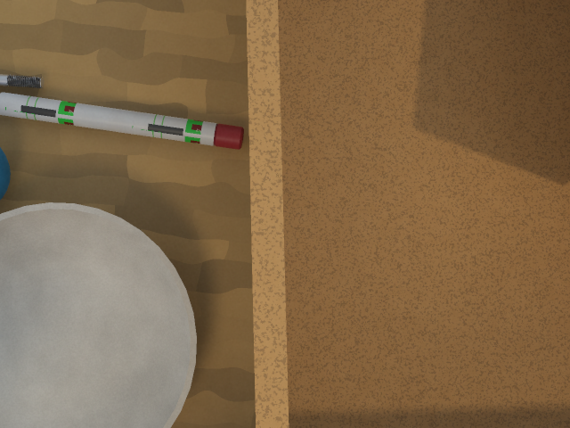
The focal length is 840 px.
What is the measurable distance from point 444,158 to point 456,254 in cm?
4.9

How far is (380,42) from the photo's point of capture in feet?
1.414

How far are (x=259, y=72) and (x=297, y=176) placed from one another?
16.8 cm

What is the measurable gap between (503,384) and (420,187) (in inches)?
4.16

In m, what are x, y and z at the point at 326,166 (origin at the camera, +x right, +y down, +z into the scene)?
(0.021, -0.024, 0.425)

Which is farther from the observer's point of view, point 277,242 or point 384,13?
point 384,13

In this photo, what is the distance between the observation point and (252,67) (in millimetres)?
259

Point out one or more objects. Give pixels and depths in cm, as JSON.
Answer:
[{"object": "marker", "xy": [114, 119], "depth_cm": 41.6}, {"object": "bowl", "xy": [53, 325], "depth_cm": 41.5}, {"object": "bolt", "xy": [3, 79], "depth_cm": 42.0}]

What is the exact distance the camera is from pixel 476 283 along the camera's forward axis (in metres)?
0.422

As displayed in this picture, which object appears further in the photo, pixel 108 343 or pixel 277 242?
pixel 108 343

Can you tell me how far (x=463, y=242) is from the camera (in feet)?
1.389

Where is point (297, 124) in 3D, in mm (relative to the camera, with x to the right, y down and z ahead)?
(7, -46, 427)

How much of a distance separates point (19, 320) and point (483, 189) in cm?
24.2

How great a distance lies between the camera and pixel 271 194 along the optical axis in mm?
255

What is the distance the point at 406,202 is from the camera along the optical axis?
1.392ft

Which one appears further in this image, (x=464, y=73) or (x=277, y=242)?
(x=464, y=73)

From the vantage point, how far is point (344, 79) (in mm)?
429

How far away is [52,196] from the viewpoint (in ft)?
1.391
